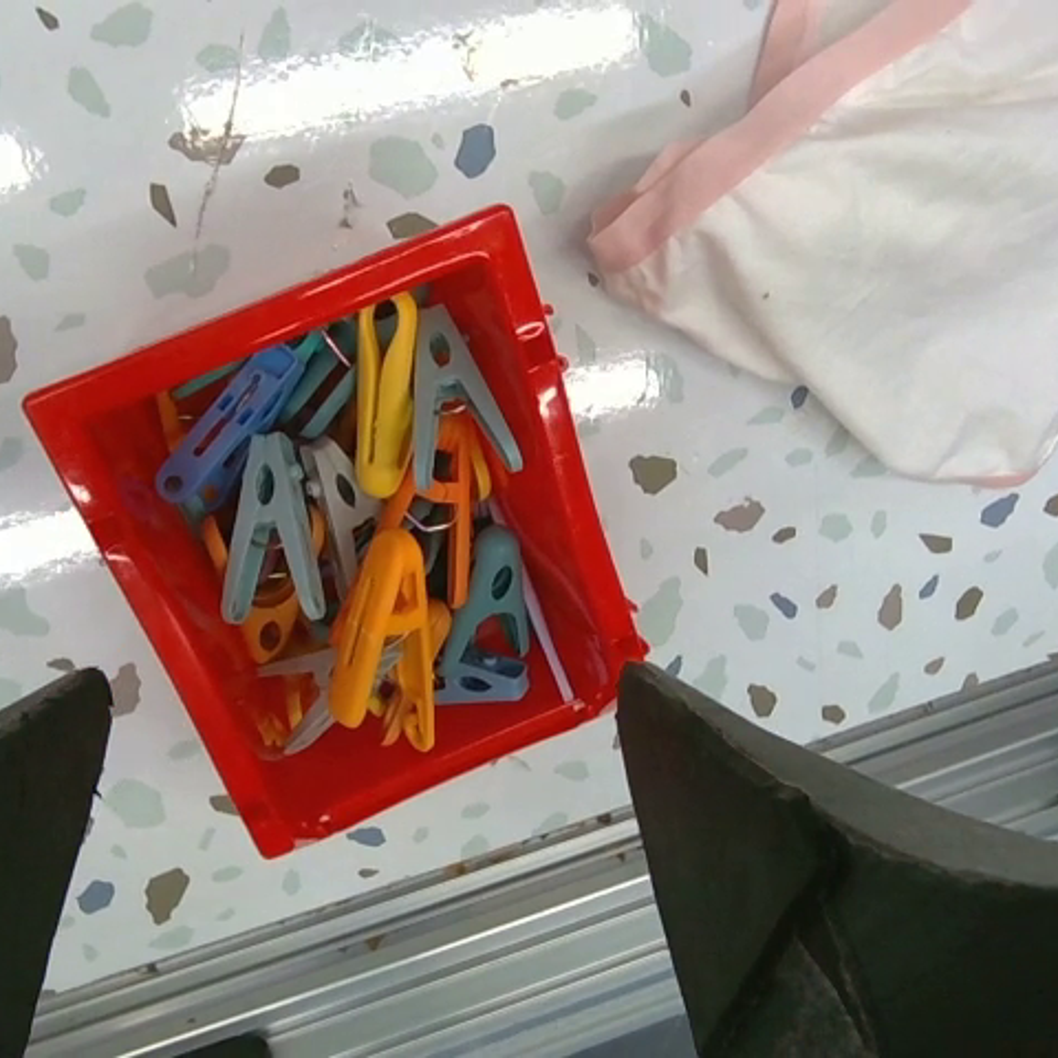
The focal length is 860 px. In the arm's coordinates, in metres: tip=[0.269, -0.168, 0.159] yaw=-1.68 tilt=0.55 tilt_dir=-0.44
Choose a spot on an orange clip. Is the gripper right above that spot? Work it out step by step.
Orange clip: pixel (386, 605)
Spot straight below the gripper: (308, 507)
Gap right in the image ≈ 0.019 m
Gap up in the image ≈ -0.023 m
Image right, in the arm's axes = (cos(yaw), sin(yaw)) = (cos(-1.68), sin(-1.68)) = (-0.109, -0.994)
Image up, in the arm's axes = (-sin(yaw), cos(yaw)) = (0.994, -0.109)
Move = gap right * image right + gap up * image up = 0.019 * (-0.109, -0.994) + (-0.023) * (0.994, -0.109) = (-0.025, -0.016) m
New position = tip + move = (0.269, -0.168) + (-0.025, -0.016) = (0.244, -0.184) m
Length of the move = sqrt((-0.025)^2 + (-0.016)^2) = 0.030 m
Lined up (within 0.02 m)? 0.030 >= 0.02, so no
